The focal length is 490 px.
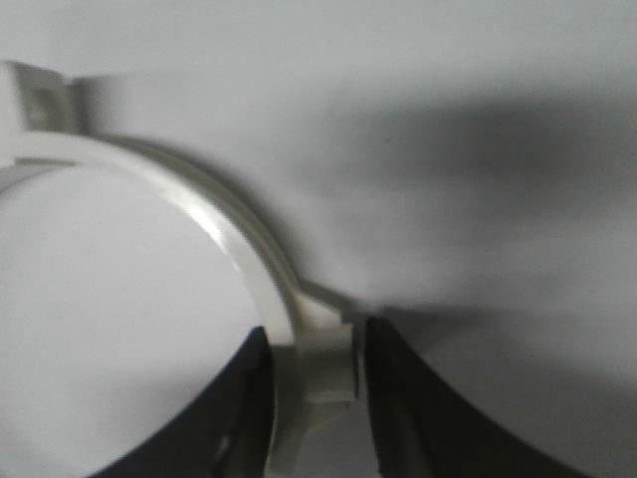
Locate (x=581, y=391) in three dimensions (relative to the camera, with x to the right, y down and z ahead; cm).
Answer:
(6.7, 4.1, 12.4)

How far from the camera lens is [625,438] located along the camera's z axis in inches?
4.88

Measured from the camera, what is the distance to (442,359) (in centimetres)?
12.8

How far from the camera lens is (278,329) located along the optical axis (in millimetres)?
108

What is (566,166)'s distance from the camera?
0.394 feet

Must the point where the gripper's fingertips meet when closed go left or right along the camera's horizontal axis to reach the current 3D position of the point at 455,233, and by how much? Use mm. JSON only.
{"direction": "right", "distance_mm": 33}

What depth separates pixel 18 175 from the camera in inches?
4.91

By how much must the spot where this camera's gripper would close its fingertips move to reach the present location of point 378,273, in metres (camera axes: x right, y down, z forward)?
(0.014, -0.020, 0.011)

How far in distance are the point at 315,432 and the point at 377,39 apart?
0.342 feet

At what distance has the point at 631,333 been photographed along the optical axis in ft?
0.399

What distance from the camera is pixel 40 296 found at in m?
0.140

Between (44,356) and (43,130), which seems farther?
(44,356)

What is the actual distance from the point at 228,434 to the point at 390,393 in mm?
31

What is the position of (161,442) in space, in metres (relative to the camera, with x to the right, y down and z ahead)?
(-0.022, 0.030, 0.070)

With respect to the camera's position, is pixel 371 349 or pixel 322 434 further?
pixel 322 434

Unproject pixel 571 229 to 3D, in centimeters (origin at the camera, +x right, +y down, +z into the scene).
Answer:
(6.3, 0.1, 12.1)

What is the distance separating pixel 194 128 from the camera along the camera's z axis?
13.0 cm

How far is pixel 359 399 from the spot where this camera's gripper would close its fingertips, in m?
0.021

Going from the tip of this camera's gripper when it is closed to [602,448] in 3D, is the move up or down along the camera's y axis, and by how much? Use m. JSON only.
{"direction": "down", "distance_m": 0.024}

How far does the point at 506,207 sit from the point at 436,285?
0.026 m

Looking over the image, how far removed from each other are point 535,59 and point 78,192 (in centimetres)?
12.3

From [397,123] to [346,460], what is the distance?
0.296ft

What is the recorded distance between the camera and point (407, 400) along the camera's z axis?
80 mm

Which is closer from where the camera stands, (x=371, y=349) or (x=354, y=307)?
(x=371, y=349)
